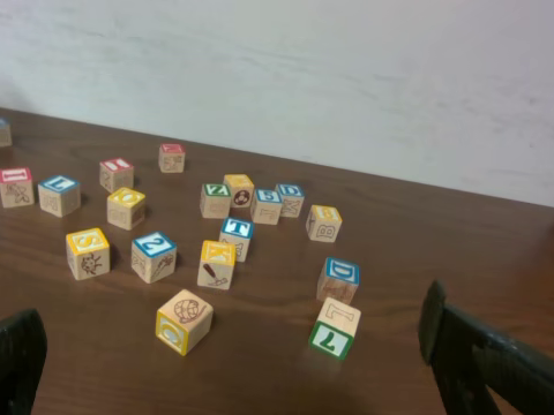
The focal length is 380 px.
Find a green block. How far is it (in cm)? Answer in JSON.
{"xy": [330, 340], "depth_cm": 29.3}
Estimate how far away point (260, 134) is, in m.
0.607
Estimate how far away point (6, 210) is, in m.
0.387
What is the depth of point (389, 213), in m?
0.524
